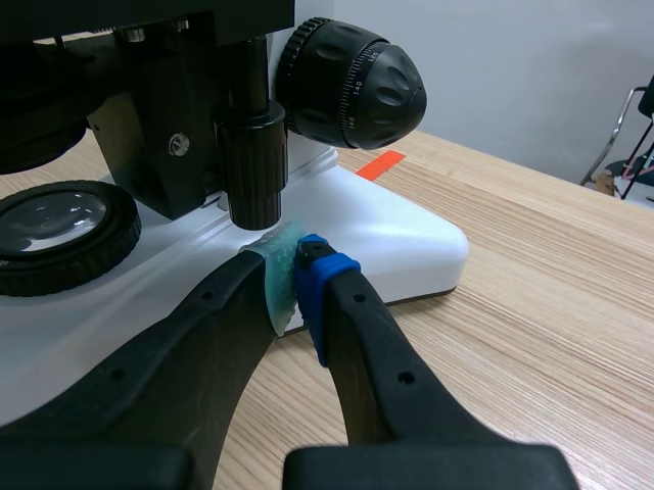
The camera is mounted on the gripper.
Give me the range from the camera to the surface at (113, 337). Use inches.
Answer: About 6.3 in.
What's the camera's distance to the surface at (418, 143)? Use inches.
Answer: Maybe 17.0 in.
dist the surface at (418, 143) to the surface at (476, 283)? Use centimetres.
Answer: It's about 20.7 cm.
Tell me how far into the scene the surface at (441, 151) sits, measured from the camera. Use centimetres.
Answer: The surface at (441, 151) sits about 42.0 cm away.
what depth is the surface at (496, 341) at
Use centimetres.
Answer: Depth: 23.7 cm.
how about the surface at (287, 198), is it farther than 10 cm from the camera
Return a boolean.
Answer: True
